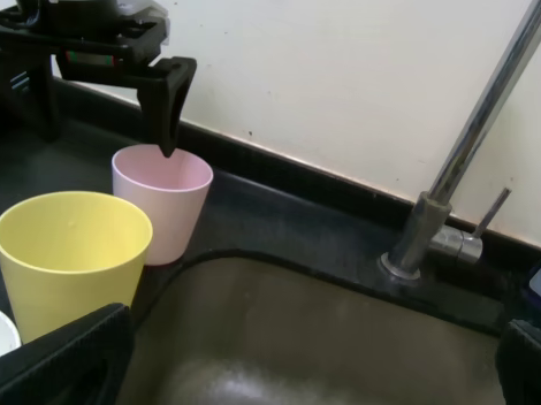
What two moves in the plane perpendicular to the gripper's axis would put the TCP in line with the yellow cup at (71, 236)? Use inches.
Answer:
Left 6.4 inches; down 2.4 inches.
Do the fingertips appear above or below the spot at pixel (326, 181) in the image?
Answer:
Below.
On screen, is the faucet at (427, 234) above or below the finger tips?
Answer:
Above.
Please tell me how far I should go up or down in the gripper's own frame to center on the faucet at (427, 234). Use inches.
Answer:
Down 5.8 inches.
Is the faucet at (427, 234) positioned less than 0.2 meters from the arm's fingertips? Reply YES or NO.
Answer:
NO.
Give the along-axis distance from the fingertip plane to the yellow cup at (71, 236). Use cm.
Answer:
13.4 centimeters.
